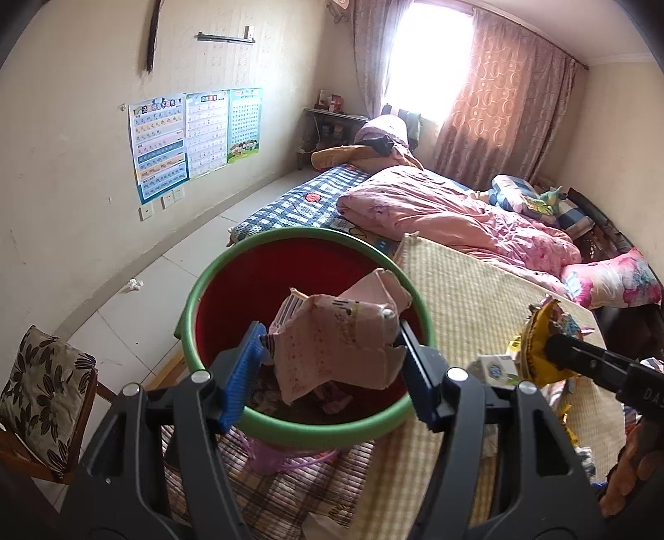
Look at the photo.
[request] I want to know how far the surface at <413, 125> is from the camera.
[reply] 235.0 centimetres
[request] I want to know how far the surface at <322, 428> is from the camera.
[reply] 13.4 centimetres
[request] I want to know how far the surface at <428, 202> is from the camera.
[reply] 105.3 centimetres
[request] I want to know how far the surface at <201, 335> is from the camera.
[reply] 20.8 centimetres
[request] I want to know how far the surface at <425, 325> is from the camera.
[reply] 23.2 centimetres
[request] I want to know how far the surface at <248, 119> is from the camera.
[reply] 168.3 centimetres
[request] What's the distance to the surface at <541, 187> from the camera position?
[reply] 197.0 centimetres
